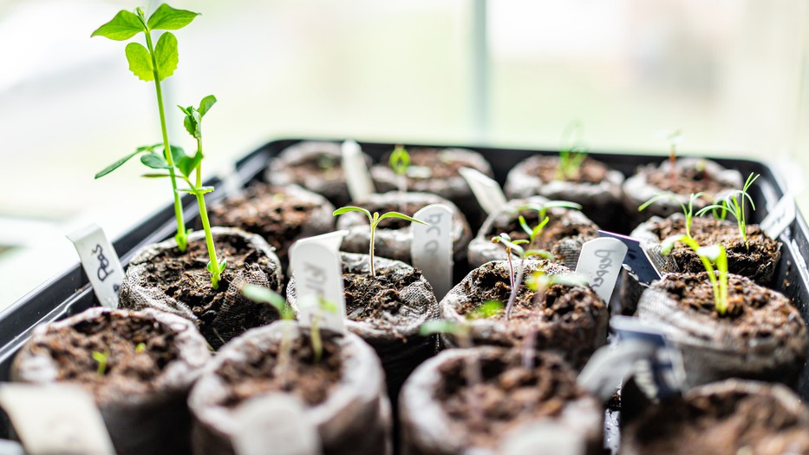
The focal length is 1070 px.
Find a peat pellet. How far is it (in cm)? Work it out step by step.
Position in the image: (529, 312)
Edges: (446, 296), (605, 326)
Size in the image = sqrt((605 - 446)^2 + (326 - 296)^2) = 162 px
Actual size: about 4.1 cm
Depth = focal length * actual size / size in the image = 1070 * 4.1 / 162 = 27.1 cm
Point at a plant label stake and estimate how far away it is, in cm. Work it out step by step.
Position in the image: (319, 279)
Edges: (316, 236), (323, 327)
Size in the image = sqrt((323 - 316)^2 + (327 - 236)^2) = 91 px
Actual size: about 2.2 cm
Depth = focal length * actual size / size in the image = 1070 * 2.2 / 91 = 25.9 cm
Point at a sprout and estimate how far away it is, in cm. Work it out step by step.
Position in the image: (375, 224)
Edges: (332, 214), (428, 225)
Size in the image = sqrt((428 - 332)^2 + (225 - 214)^2) = 97 px
Actual size: about 2.7 cm
Depth = focal length * actual size / size in the image = 1070 * 2.7 / 97 = 29.8 cm
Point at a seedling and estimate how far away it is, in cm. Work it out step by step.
Position in the image: (157, 73)
Edges: (140, 9), (181, 250)
Size in the image = sqrt((181 - 140)^2 + (250 - 9)^2) = 244 px
Actual size: about 6.6 cm
Depth = focal length * actual size / size in the image = 1070 * 6.6 / 244 = 28.9 cm
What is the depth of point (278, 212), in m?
0.357
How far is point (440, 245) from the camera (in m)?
0.312
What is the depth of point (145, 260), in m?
0.306
